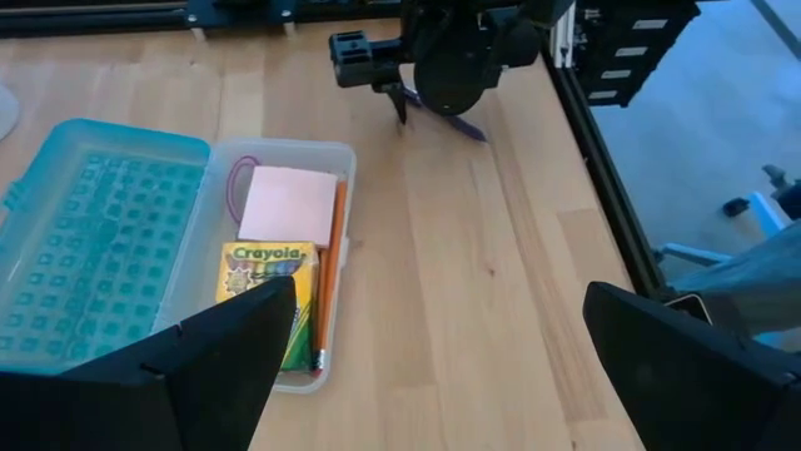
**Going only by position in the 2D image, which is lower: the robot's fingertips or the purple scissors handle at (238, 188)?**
The robot's fingertips are lower in the 2D image.

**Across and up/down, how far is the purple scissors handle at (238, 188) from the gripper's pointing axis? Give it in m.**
Move 0.164 m left and 0.036 m down.

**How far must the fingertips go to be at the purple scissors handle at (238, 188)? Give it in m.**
It measures 0.316 m.

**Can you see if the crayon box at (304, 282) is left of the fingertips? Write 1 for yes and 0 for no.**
1

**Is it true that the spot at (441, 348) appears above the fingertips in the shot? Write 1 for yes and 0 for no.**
0.

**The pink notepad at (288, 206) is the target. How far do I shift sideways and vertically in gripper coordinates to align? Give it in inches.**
Move 4.4 in left and 1.8 in down.

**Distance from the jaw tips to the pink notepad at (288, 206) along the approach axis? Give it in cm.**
Looks like 23.9 cm.

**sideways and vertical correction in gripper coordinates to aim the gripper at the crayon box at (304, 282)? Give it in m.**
Move the gripper 0.085 m left and 0.085 m down.

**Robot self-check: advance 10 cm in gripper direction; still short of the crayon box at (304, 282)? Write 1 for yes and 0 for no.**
1

